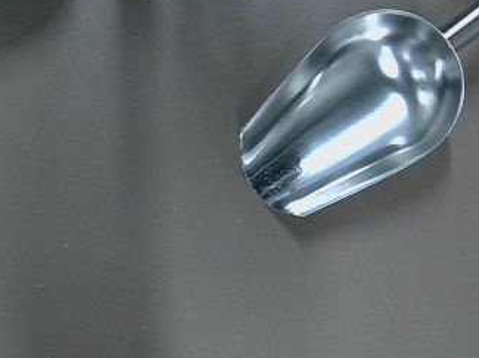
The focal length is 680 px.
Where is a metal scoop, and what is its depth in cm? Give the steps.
Location: (372, 100)
Edges: (361, 15), (459, 113)
Apparent span = √((459 - 361)² + (113 - 15)²) = 139 px
Real span ≈ 8.6 cm
Distance from the camera = focal length × real span / apparent span = 680 × 8.6 / 139 = 42.1 cm
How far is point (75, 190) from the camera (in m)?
0.46
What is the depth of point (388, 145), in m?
0.43
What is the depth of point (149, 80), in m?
0.46
